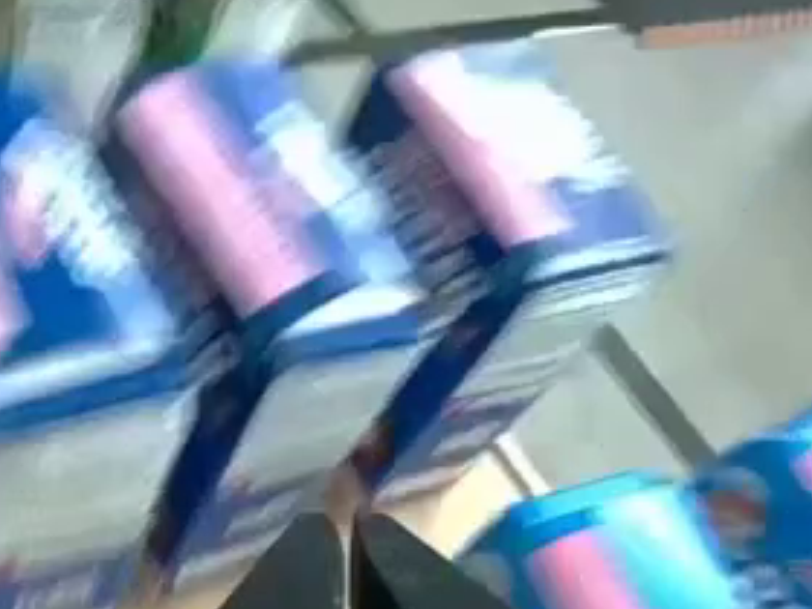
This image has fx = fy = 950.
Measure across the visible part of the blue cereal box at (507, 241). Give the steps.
Physical size ~ 9.6 cm
Endpoints: (504, 44), (511, 421)
Size in the image = sqrt((511 - 504)**2 + (421 - 44)**2) = 377 px
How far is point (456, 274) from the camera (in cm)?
21.5
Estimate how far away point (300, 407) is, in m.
0.181
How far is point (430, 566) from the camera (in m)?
0.089
